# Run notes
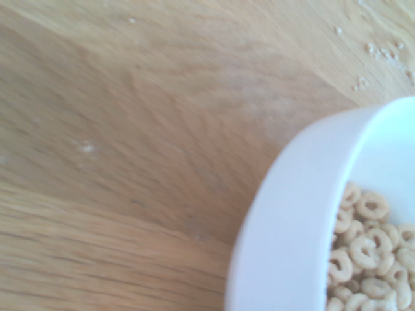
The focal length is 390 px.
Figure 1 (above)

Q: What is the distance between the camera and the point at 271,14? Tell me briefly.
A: Looks like 191 millimetres.
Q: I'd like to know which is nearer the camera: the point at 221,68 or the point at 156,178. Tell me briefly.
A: Should be the point at 156,178.
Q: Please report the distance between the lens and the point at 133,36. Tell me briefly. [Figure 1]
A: Estimated at 141 millimetres.
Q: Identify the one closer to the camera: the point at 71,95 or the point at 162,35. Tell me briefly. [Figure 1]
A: Going with the point at 71,95.
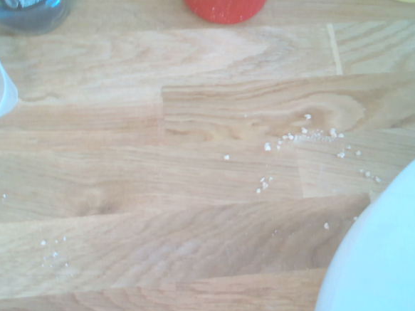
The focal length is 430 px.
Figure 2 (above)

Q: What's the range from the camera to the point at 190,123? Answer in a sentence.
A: The point at 190,123 sits about 328 millimetres away.
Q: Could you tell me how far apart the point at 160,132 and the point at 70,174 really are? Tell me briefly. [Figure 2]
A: Looks like 71 millimetres.
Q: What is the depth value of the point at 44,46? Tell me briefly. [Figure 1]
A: 121 millimetres.
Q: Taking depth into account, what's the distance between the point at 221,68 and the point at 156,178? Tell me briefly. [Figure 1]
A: About 57 millimetres.
